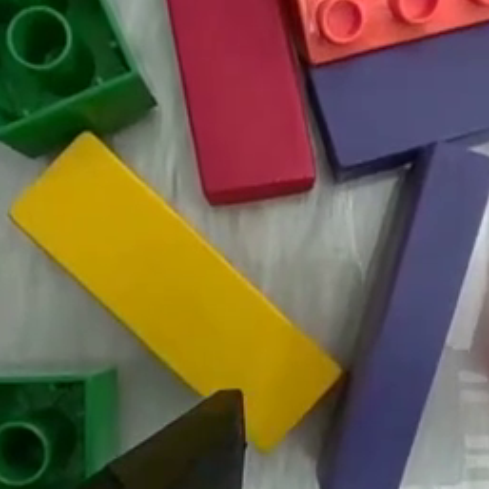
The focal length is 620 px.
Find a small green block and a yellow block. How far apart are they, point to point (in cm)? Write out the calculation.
Small green block: at (31, 19), depth ≈ 12.4 cm
Yellow block: at (94, 215), depth ≈ 13.1 cm
Difference across the image ≈ 4.0 cm
Depth difference = 13.1 - 12.4 = 0.7 cm
Distance = √(difference across the image² + depth difference²) = √(4.0² + 0.7²) = 4.1 cm
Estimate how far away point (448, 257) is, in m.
0.128
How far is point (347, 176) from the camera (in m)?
0.143
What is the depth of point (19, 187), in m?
0.146
